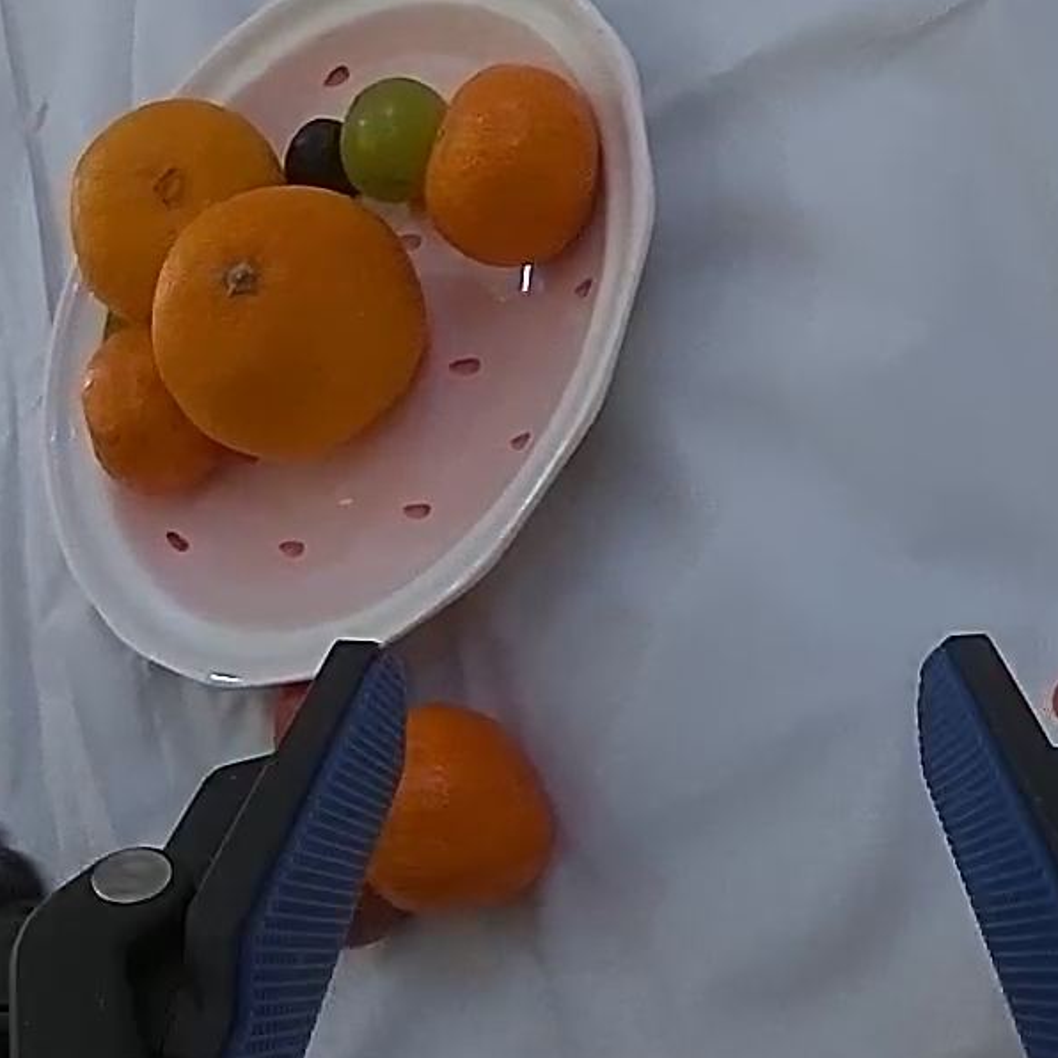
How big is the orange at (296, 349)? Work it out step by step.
Real size ≈ 6.0 cm
Endpoints: (248, 194), (328, 452)
Apparent size = √((328 − 248)² + (452 − 194)²) = 270 px
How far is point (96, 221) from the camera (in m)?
0.252
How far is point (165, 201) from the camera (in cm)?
25.1
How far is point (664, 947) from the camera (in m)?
0.185
